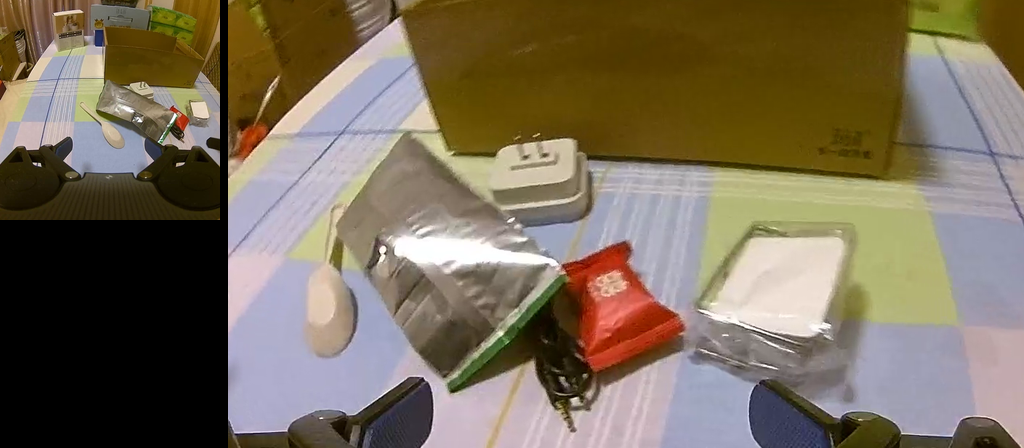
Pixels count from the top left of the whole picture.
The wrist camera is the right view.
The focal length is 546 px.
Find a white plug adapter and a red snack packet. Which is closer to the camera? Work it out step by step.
White plug adapter: at (540, 181), depth ≈ 33.7 cm
Red snack packet: at (617, 304), depth ≈ 25.9 cm
Depths: 25.9 < 33.7
Closer: red snack packet
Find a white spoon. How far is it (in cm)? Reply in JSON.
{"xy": [329, 312], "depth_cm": 29.3}
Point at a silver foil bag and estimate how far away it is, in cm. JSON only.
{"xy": [448, 262], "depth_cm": 26.9}
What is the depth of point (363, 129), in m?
0.498
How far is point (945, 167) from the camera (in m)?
0.331
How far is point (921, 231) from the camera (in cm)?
29.2
